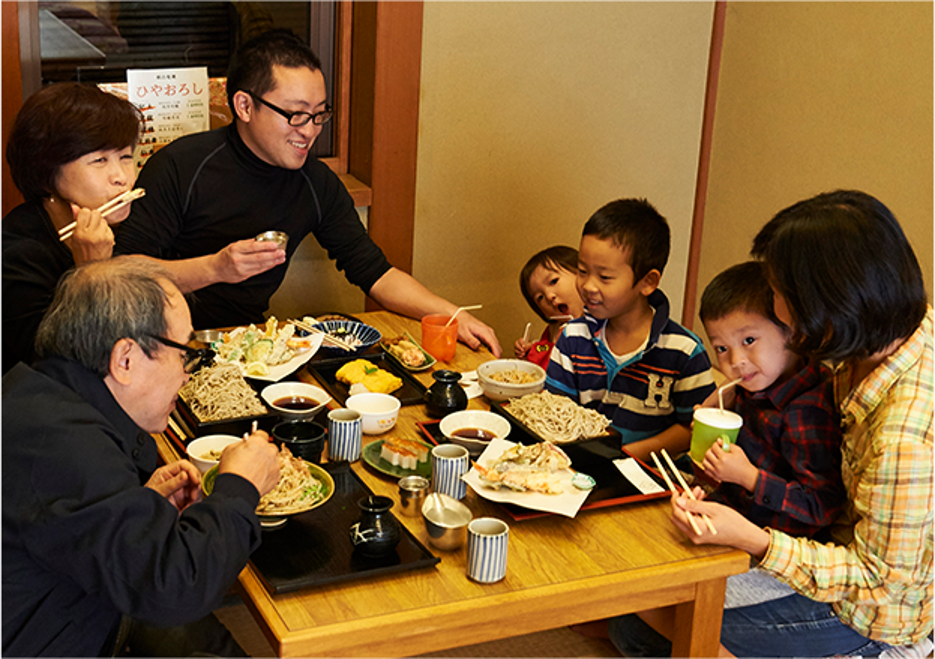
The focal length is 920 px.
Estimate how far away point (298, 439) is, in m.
1.794
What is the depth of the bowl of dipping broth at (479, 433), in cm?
194.1
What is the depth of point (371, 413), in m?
1.989
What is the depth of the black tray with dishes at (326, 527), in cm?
148.2
